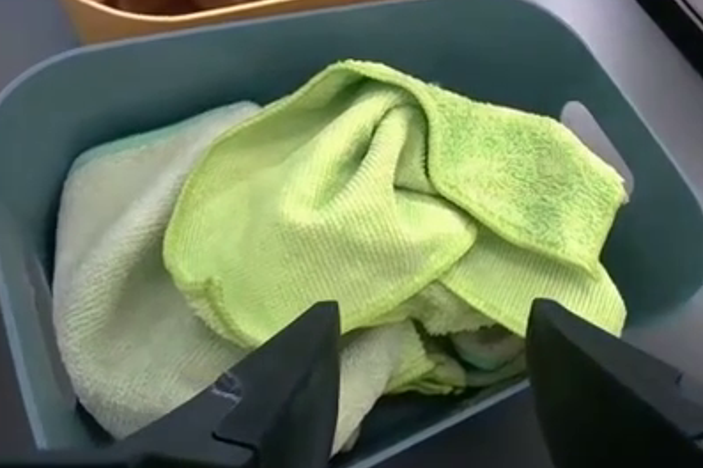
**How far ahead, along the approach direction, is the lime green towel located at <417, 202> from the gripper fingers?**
0.116m from the fingertips.

